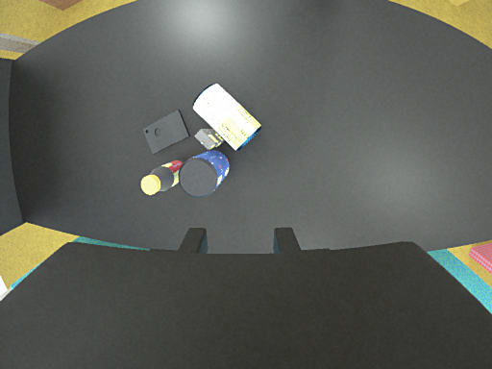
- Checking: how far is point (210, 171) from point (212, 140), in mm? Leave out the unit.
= 52
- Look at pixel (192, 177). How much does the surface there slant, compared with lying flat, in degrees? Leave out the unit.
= 0
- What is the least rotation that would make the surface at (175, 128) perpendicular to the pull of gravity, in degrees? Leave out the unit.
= 0
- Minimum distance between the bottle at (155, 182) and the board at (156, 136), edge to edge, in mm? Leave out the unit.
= 33
